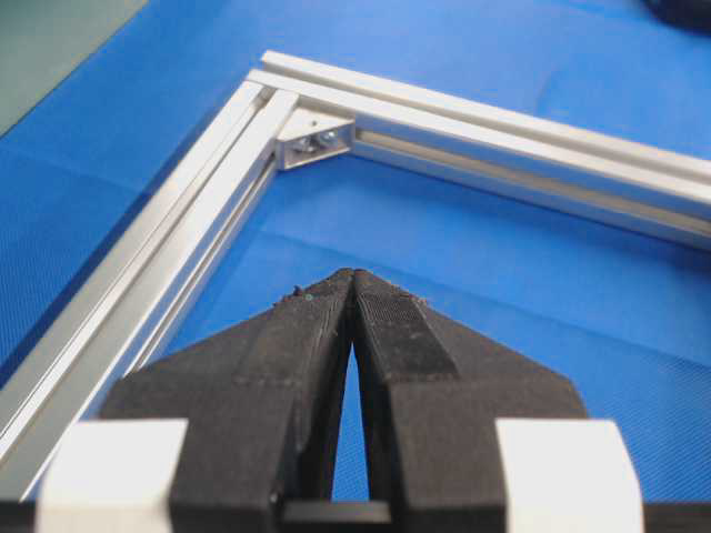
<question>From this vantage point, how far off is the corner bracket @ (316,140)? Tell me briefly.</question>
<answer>Depth: 34.5 cm.</answer>
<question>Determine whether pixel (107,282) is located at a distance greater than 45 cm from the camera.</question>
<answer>Nope.</answer>
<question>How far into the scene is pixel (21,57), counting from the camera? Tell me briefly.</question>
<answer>I'd estimate 40.0 cm.</answer>
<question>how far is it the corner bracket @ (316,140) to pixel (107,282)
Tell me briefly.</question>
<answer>13.3 cm</answer>
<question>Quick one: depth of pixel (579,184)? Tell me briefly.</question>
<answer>32.8 cm.</answer>
